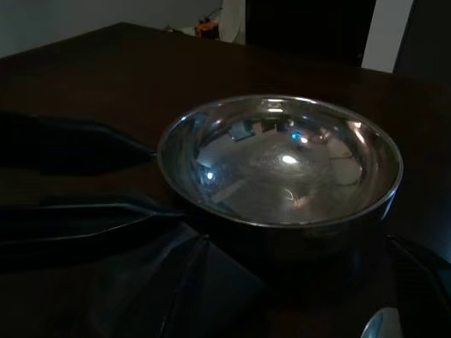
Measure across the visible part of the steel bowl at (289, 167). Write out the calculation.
Actual size ≈ 15.1 cm
Edges: (164, 135), (393, 195)
Size in the image = √((393 − 164)² + (195 − 135)²) = 237 px
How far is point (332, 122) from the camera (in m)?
0.267
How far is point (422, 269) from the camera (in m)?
0.084
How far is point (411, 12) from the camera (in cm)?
112.6
